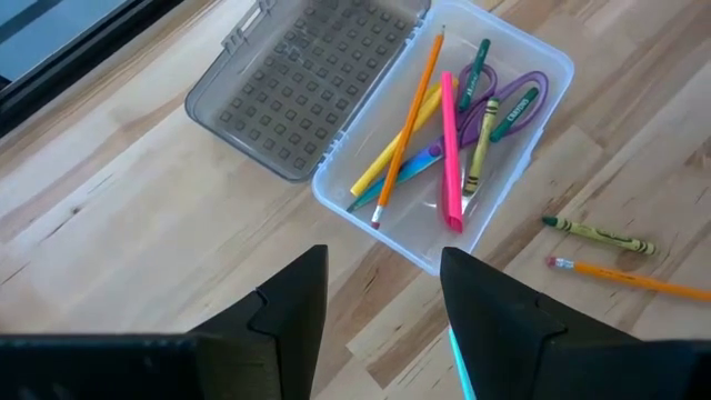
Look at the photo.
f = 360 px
Input: Does the surface at (236, 88) fall at a range of less than 21 inches from the camera?
Options: Yes | No
Output: Yes
Input: quick q: the surface at (451, 203) farther from cam than the surface at (37, 63)?
Options: No | Yes
Output: No
Input: depth from camera for the surface at (163, 127)
Options: 13.3 inches | 63.1 inches | 137.4 inches | 29.0 inches
Output: 13.3 inches
Input: Looking at this photo, is the surface at (134, 49) farther from the camera than the surface at (374, 359)?
Options: Yes | No
Output: Yes
Input: Depth to the surface at (380, 287), please.
Options: 11.7 inches | 17.3 inches
Output: 11.7 inches
Input: In the actual world, the surface at (37, 63) is how far from the surface at (374, 359)?
Options: 29.2 inches | 16.5 inches
Output: 16.5 inches
